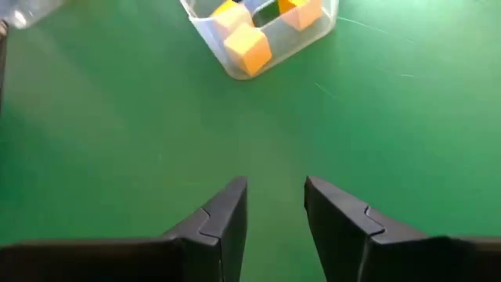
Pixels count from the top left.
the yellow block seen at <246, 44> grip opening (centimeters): 3
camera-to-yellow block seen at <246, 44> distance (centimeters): 21
